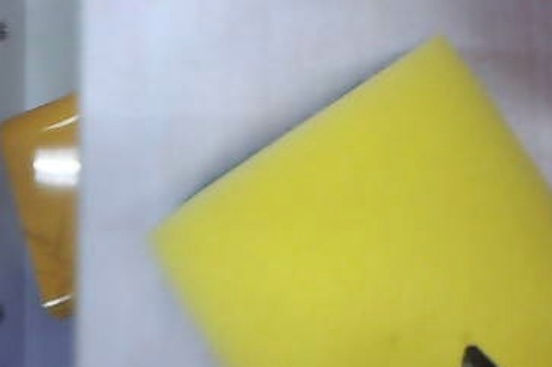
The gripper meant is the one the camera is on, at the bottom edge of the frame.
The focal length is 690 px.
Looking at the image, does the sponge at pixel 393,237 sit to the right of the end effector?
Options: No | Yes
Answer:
Yes
